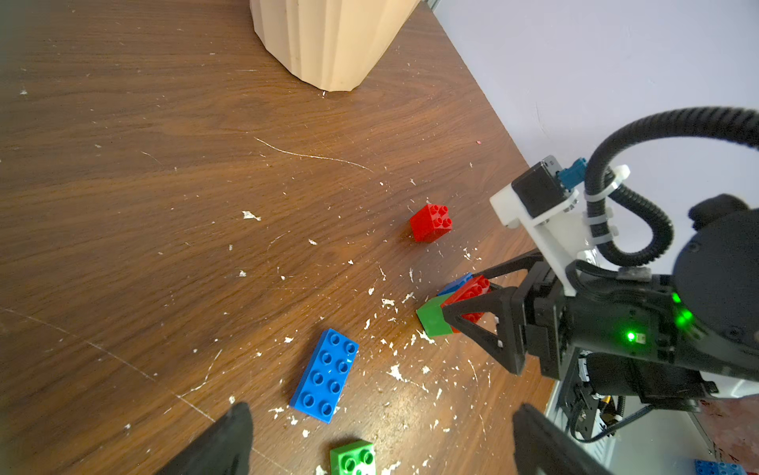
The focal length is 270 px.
Query: Does the green brick at (352, 459) or the beige flower pot sit farther from the camera?
Result: the beige flower pot
Query: Determine whether the long blue brick at (314, 399) is narrower than 6.7 cm. Yes or no?
Result: yes
Query: Estimate the distance between the camera and the long blue brick at (314, 399). [centimetres]
Result: 20.6 cm
